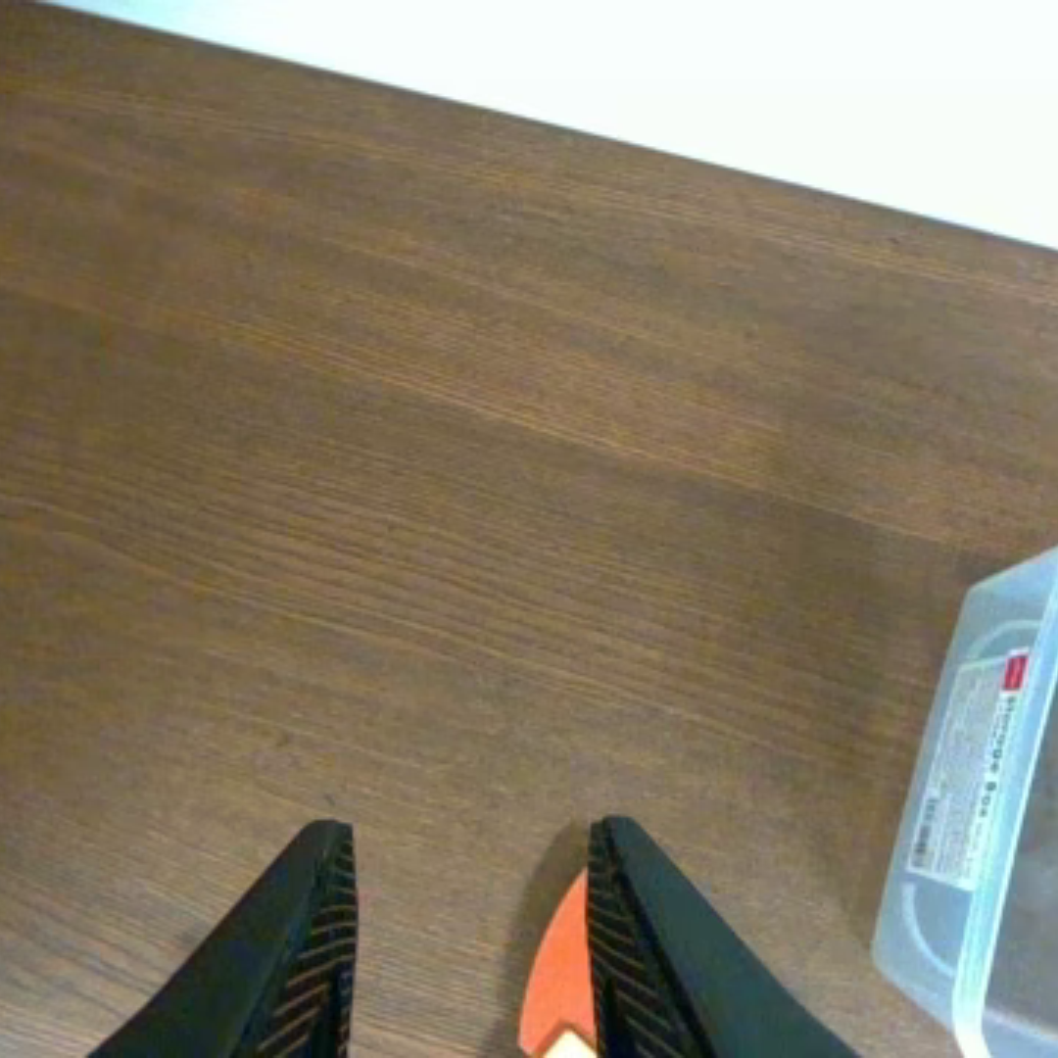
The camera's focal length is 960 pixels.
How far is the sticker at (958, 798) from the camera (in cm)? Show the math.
True size ≈ 8.0 cm
Edges: (940, 881), (991, 660)
Size in the image = √((991 - 940)² + (881 - 660)²) = 227 px
Depth = focal length · true size / size in the image = 960 · 8.0 / 227 = 33.8 cm
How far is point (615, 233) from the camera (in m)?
0.437
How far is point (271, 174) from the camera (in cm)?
44.6
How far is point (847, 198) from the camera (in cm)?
44.0
